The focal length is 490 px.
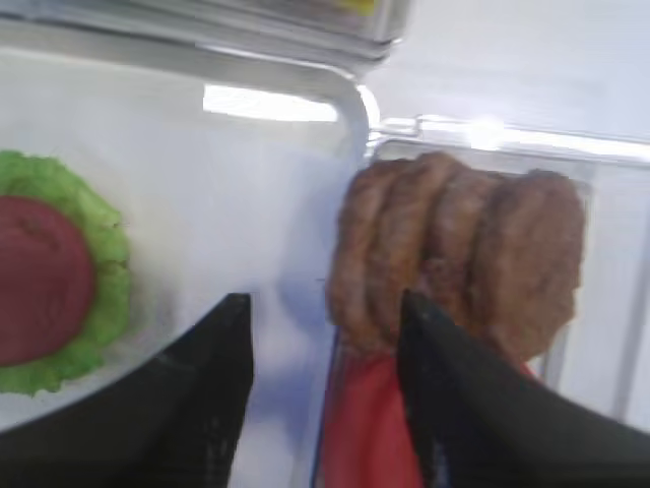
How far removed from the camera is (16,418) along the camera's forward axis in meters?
0.268

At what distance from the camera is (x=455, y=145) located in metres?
0.233

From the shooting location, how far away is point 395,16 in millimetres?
210

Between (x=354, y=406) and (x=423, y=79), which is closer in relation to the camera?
(x=354, y=406)

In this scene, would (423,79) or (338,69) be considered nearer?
(338,69)

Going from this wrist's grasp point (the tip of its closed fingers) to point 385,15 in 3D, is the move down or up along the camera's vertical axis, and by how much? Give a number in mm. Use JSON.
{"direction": "up", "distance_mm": 113}

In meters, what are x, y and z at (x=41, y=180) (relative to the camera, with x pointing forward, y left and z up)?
(0.235, 0.135, 0.023)

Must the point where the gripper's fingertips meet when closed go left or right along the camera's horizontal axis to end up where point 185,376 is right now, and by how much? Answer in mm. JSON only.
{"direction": "left", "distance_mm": 22}

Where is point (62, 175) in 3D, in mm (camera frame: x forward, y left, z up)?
(233, 123, 25)

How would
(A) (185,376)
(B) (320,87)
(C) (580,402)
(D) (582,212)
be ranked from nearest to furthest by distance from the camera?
(A) (185,376), (D) (582,212), (B) (320,87), (C) (580,402)

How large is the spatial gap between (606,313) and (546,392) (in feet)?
0.763

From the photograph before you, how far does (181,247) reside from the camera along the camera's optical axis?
0.858 feet

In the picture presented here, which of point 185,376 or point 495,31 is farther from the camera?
point 495,31

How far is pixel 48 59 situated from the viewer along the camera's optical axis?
251 millimetres

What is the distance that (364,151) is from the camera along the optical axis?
0.847 feet

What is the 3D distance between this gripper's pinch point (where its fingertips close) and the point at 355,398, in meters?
0.103

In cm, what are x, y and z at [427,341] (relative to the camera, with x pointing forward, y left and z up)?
(9.3, -1.9, -2.1)

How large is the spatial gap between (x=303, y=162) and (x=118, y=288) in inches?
4.35

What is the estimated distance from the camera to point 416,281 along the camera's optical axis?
0.640 feet

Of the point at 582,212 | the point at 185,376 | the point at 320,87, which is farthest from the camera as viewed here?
the point at 320,87

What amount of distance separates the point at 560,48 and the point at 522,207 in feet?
0.353

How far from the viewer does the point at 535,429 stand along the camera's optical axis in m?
0.061

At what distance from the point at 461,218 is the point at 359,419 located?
0.308 ft

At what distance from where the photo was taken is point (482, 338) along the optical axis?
0.210 meters

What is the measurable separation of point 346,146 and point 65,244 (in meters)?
0.141

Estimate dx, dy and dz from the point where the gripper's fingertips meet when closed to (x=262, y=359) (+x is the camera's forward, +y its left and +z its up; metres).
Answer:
(0.145, 0.035, -0.045)

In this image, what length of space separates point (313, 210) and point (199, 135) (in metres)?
0.070
